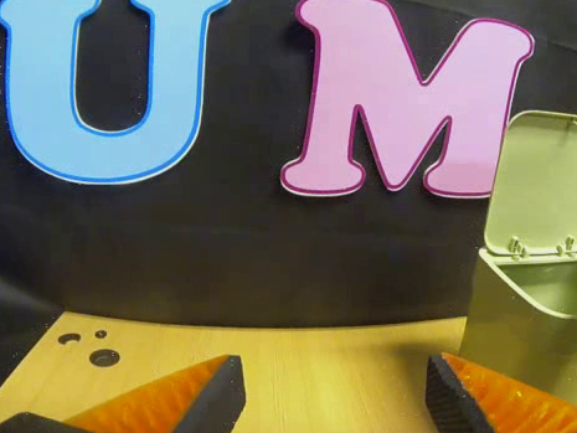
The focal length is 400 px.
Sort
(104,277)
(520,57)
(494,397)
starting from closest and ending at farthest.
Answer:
(494,397), (520,57), (104,277)

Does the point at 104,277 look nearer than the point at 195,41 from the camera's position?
No

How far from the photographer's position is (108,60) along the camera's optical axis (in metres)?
0.424

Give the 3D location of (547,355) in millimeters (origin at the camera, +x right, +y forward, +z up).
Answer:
(228, 284, -151)

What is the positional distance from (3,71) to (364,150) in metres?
0.523

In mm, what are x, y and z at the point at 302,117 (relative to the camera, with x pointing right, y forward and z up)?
(16, 493, 144)

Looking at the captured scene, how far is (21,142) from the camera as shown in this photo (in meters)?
0.452

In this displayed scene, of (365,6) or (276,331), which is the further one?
(276,331)

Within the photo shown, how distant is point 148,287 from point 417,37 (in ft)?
1.926

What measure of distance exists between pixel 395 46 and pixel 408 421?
22.57 inches

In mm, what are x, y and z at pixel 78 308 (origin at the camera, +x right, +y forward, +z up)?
(-385, 640, -195)

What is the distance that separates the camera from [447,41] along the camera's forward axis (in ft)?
1.524

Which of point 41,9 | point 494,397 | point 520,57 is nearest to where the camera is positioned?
point 494,397

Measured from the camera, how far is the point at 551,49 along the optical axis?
0.470 meters

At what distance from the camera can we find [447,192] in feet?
1.842

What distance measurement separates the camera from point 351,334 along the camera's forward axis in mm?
682

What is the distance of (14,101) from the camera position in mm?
421

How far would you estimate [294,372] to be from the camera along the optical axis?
0.580 m

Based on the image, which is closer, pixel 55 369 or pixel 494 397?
pixel 494 397

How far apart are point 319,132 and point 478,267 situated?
27.8 cm

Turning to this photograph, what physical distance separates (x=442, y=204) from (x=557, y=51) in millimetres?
347

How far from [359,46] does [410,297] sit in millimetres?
470

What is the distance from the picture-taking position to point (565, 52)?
0.472 m
